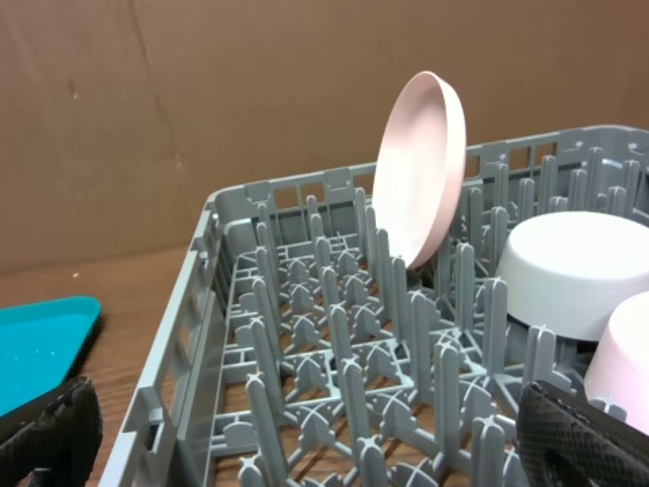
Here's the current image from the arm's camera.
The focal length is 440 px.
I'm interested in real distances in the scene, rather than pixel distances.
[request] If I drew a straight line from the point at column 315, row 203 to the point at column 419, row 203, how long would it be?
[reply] Around 11.8 centimeters, point to point.
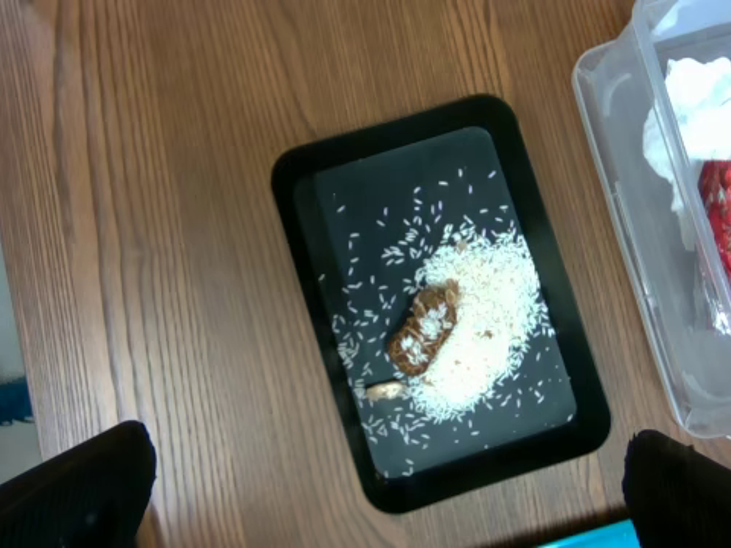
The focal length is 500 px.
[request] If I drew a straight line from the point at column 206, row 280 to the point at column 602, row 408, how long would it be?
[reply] Around 31.7 centimeters, point to point.
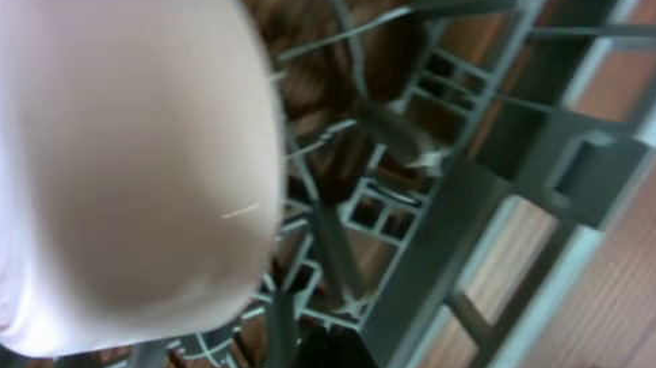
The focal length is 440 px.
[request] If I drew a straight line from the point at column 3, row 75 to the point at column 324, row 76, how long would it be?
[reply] Around 13.8 centimeters, point to point.
